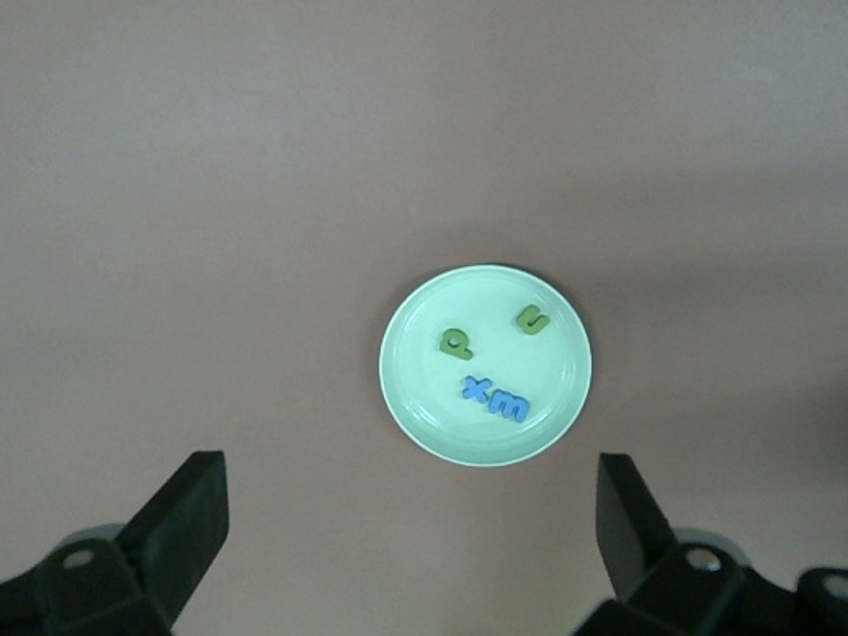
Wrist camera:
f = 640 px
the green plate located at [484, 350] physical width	19.8 cm
